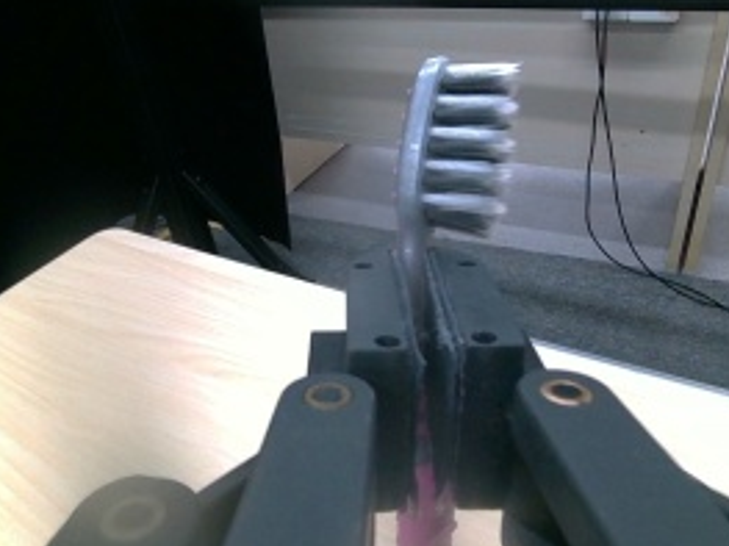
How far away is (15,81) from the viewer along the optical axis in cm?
107.2

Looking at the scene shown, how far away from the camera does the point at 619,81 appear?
1259mm

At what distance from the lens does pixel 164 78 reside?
134.2cm

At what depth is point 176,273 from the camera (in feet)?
1.76

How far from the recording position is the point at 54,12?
110.8 cm

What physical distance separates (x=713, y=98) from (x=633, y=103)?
0.489 ft

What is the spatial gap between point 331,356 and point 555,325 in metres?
1.36

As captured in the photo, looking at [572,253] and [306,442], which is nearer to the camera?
[306,442]

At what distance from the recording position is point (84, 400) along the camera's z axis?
424 mm

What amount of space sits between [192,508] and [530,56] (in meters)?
1.41

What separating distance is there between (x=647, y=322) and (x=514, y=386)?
140.2 cm

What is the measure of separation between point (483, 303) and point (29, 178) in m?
1.25

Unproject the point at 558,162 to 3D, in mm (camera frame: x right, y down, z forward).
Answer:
(463, -265, 1438)

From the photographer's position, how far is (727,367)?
47.70 inches

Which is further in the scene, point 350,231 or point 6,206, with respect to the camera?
point 350,231

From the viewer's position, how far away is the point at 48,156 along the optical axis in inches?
45.77

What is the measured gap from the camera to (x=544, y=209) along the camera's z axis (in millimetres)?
1633

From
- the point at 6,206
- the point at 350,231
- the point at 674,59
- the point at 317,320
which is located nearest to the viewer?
the point at 317,320

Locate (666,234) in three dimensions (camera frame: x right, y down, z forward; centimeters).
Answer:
(73.7, -9.5, 147.3)

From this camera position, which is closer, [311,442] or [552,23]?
[311,442]

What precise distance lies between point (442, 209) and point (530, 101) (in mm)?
1393

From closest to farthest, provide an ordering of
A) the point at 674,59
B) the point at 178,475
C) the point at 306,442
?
the point at 306,442
the point at 178,475
the point at 674,59

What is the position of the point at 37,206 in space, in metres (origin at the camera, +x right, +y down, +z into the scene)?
(-0.640, -0.130, 1.164)
